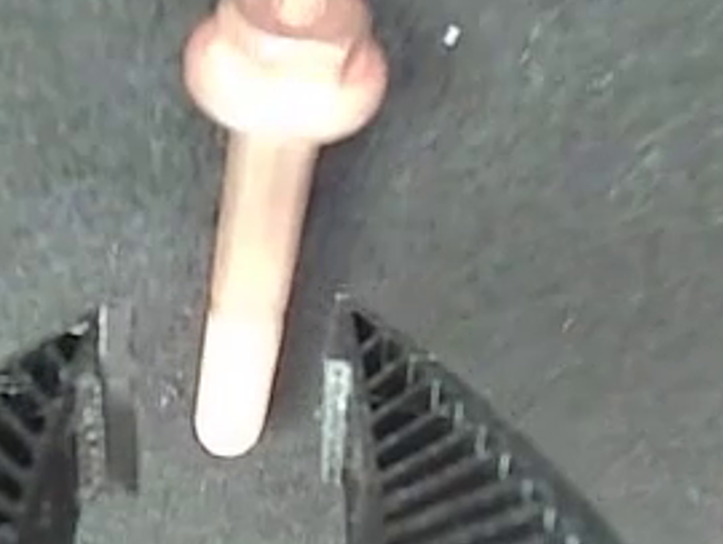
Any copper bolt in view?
Yes
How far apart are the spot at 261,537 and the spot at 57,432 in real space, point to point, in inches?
Close to 3.7 in.
